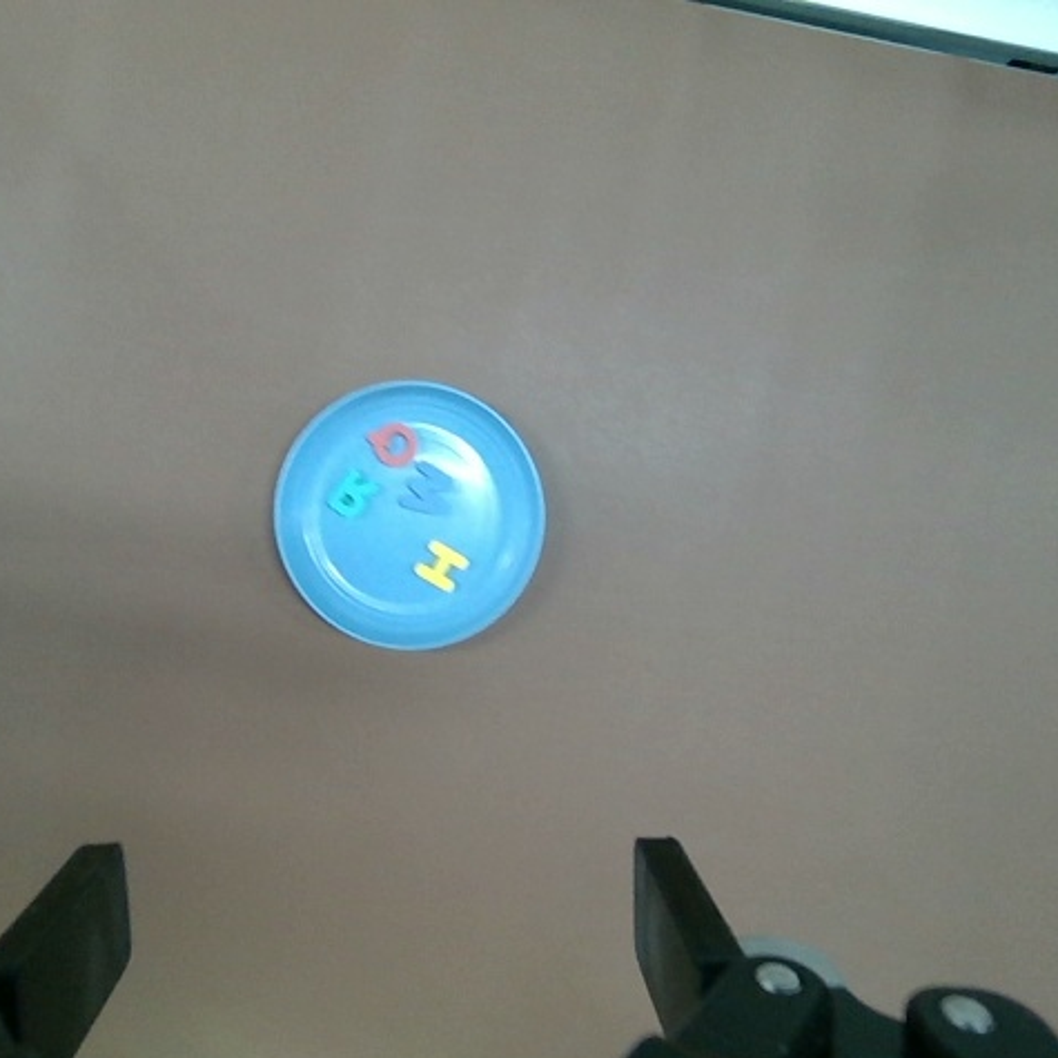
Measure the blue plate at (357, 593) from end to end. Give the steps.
True size ~ 20.0 cm
Endpoints: (272, 515), (544, 515)
Size in pixels = 544 - 272 = 272 px
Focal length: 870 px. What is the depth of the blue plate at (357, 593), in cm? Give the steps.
Depth = focal length * true size / size in pixels = 870 * 20.0 / 272 = 64.0 cm
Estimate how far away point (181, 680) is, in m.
0.668
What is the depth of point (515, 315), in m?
0.643
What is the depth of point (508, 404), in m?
0.649
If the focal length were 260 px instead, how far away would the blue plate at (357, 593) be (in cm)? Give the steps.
Depth = focal length * true size / size in pixels = 260 * 20.0 / 272 = 19.1 cm
